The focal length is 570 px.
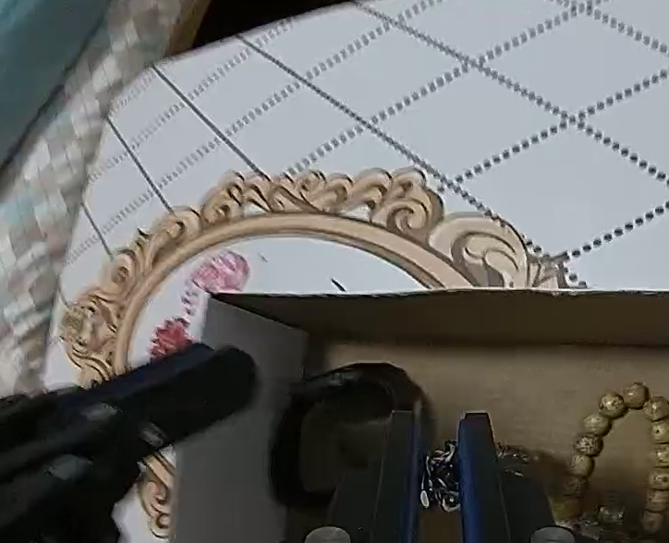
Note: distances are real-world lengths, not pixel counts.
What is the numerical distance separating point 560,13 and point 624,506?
0.763 feet

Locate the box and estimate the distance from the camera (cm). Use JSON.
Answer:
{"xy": [470, 313], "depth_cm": 18.5}

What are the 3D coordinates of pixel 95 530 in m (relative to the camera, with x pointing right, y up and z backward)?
(-0.047, -0.047, -0.093)

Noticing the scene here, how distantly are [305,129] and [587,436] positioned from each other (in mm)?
220

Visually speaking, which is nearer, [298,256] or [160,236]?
[298,256]

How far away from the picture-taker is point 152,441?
0.13 m

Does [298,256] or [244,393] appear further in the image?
[298,256]

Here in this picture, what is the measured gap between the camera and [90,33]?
0.49m

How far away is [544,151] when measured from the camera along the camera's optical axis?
0.778 feet

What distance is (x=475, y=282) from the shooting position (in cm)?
23.8

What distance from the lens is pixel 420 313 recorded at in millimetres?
196

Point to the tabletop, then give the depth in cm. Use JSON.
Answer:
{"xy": [627, 101], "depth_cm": 22.2}

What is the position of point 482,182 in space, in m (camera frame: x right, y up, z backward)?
(0.066, 0.041, -0.249)

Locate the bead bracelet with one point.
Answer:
(637, 452)

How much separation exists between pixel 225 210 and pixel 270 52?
112 mm

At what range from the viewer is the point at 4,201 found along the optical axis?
0.46 meters

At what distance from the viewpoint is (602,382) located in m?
0.20

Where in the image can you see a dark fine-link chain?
(440, 475)

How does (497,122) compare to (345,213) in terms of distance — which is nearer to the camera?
(497,122)

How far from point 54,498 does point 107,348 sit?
0.29 meters

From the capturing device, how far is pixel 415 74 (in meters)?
0.29
